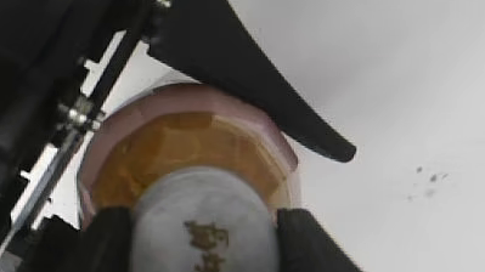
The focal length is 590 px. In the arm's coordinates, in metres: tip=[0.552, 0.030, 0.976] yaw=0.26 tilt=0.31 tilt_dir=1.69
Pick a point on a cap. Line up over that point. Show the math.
Cap: at (204, 271)
Going straight down, the gripper lands at: (206, 257)
Error right in the picture ~ -0.001 m
Error up in the picture ~ 0.003 m
Picture right, in the arm's axes = (cos(yaw), sin(yaw)) = (cos(0.26), sin(0.26)) = (0.966, 0.257)
Picture up, in the arm's axes = (-sin(yaw), cos(yaw)) = (-0.257, 0.966)
Move = error right * picture right + error up * picture up = -0.001 * (0.966, 0.257) + 0.003 * (-0.257, 0.966) = (-0.002, 0.003) m
Target = tip + move = (0.552, 0.030) + (-0.002, 0.003) = (0.550, 0.033) m
Distance to move = sqrt((-0.002)**2 + 0.003**2) = 0.004 m
Already lined up (within 0.02 m)? 0.004 < 0.02, so yes
